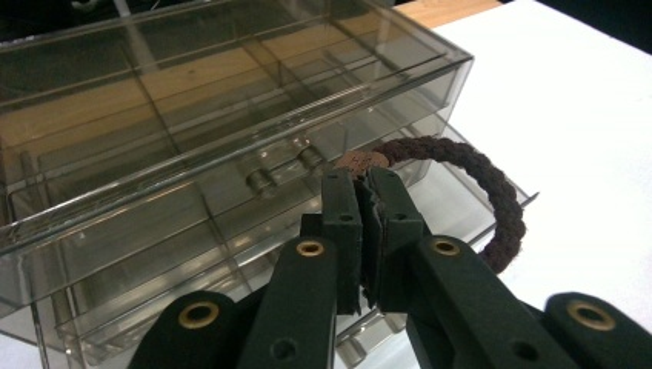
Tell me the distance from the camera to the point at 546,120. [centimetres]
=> 30.9
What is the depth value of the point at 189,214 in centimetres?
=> 13.6
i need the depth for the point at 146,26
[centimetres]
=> 19.9
